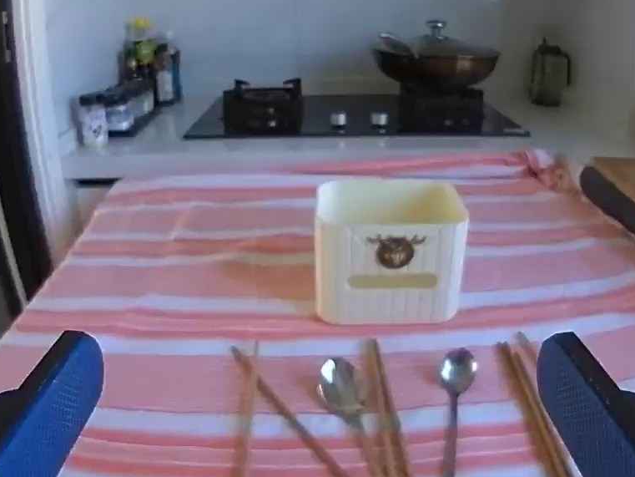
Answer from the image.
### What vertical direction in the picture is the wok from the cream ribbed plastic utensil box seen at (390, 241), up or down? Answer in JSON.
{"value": "up"}

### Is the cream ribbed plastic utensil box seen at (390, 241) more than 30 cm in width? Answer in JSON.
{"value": false}

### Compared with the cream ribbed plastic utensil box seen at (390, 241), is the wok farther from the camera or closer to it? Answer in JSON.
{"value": "farther"}

